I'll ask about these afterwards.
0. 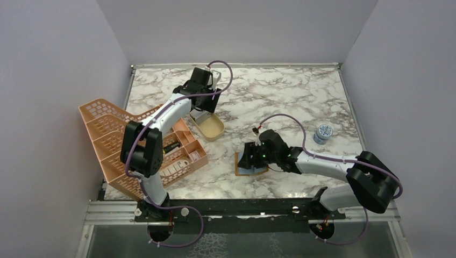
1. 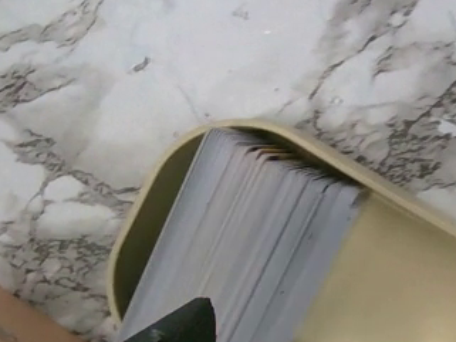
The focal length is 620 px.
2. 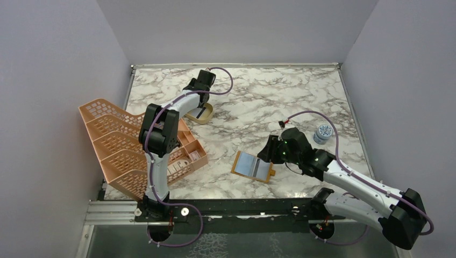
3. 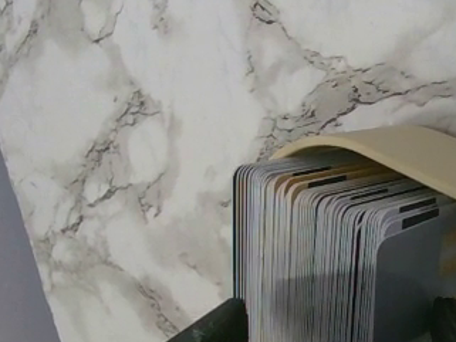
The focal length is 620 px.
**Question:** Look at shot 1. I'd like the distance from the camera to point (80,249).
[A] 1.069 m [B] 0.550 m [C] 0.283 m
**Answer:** [C]

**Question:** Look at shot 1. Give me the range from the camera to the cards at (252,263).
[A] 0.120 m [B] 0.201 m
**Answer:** [B]

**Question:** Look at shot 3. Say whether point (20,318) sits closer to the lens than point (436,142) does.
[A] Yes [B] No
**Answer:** [B]

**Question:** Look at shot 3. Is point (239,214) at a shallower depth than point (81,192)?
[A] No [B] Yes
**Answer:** [B]

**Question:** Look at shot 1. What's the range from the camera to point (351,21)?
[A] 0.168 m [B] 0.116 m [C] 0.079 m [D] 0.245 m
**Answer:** [D]

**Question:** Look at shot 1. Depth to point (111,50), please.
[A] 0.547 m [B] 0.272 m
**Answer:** [B]

